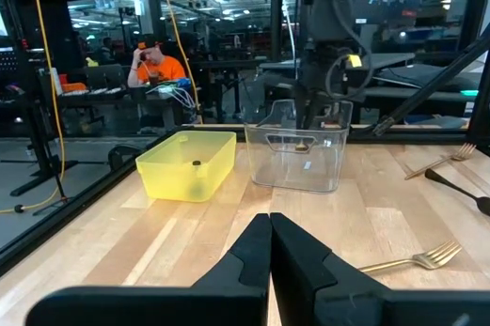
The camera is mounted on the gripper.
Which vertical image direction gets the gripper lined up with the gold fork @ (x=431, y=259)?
Down

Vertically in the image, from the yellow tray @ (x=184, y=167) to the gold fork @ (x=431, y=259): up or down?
Down

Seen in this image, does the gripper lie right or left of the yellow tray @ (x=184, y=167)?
Right

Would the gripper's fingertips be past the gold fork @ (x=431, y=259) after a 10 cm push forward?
No

